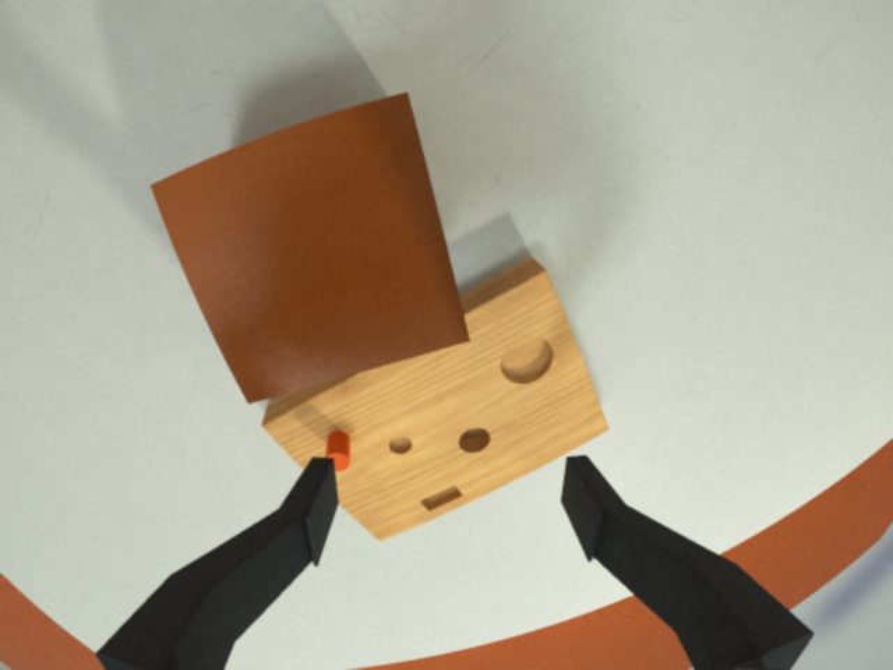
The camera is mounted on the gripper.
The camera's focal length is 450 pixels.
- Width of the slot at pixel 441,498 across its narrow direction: 0.3 inches
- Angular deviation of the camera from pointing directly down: 28 degrees
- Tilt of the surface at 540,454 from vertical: 90 degrees
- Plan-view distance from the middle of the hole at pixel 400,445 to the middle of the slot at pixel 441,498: 1.5 inches
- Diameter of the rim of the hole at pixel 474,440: 0.5 inches
